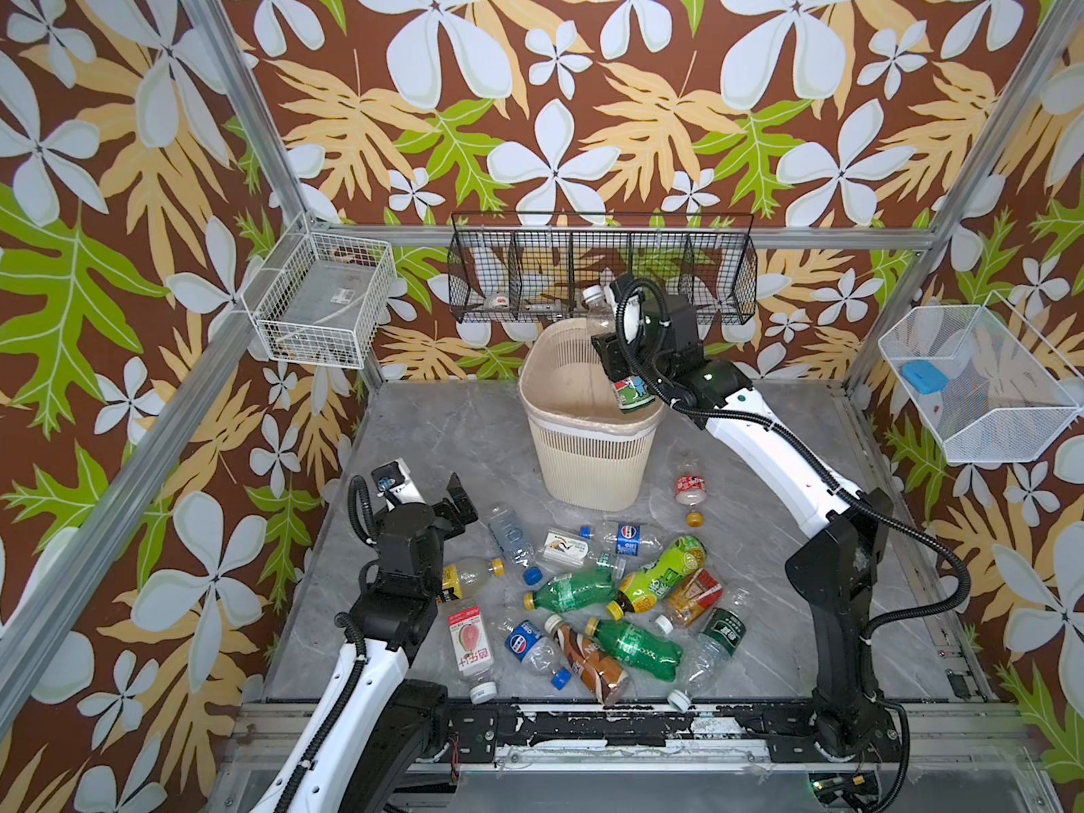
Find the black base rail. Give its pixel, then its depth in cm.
(507, 734), 76.4 cm
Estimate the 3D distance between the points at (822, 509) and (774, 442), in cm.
8.9
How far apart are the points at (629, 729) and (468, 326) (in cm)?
87.2
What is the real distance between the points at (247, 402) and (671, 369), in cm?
66.4
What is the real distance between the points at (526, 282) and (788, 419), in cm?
67.7
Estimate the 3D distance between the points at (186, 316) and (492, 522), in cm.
55.4
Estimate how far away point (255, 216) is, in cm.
81.2
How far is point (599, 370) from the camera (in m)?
0.992
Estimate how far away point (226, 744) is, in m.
0.754
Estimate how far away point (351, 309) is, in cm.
84.7
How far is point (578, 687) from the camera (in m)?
0.794
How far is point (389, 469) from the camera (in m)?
0.651
